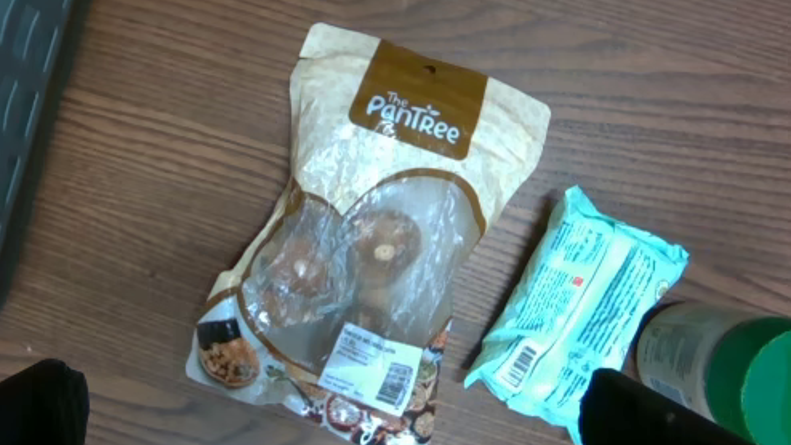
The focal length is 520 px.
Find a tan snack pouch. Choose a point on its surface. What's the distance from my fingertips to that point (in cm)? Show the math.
Where the fingertips would meet: pixel (323, 392), depth ≈ 9.5 cm
Tan snack pouch: pixel (417, 135), depth ≈ 28.6 cm
Ahead = object depth - fingertip depth = 28.6 - 9.5 = 19.1 cm
Right of the fingertips ≈ 5.0 cm
Down from the fingertips ≈ -7.4 cm
Straight-line distance = sqrt(ahead^2 + right^2 + down^2) = sqrt(19.1^2 + 5.0^2 + (-7.4)^2) = 21.1 cm
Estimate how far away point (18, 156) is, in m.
0.268
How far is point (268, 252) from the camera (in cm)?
28.9
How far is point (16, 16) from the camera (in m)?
0.235
